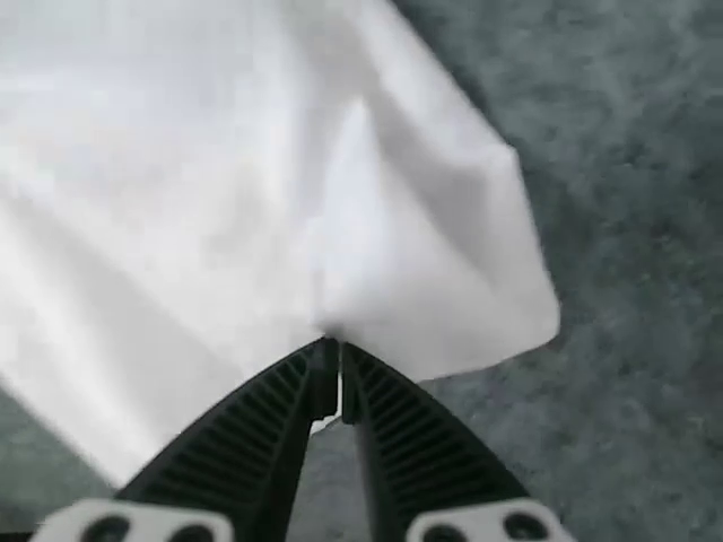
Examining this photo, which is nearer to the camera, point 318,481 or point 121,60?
point 121,60

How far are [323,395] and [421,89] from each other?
0.077m

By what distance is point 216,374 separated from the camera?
172 mm

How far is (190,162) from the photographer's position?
0.138 metres

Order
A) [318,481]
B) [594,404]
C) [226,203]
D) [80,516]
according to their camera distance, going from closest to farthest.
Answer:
[80,516]
[226,203]
[594,404]
[318,481]

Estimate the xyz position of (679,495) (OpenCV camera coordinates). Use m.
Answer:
(0.113, 0.082, 0.187)

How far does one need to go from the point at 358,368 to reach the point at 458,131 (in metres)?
0.064

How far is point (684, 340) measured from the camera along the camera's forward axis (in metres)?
0.153

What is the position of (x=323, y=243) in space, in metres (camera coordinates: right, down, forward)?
(-0.013, -0.008, 0.140)

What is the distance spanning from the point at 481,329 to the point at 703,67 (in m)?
0.083

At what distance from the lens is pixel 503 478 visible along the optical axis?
0.281 feet

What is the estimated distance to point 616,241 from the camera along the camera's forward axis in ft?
0.457

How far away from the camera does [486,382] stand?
0.549ft

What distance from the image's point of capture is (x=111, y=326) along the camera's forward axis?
169 millimetres

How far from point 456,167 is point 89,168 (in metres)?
0.100

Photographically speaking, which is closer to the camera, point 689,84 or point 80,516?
point 80,516

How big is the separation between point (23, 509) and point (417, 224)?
22.9 centimetres

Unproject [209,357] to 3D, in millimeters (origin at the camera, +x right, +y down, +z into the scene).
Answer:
(-54, 28, 168)

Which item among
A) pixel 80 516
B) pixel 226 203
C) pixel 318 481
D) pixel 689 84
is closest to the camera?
pixel 80 516

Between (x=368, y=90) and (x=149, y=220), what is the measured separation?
2.91 inches

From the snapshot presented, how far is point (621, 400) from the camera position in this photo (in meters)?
0.167

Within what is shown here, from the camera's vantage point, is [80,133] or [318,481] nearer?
[80,133]

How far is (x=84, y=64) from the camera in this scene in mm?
127
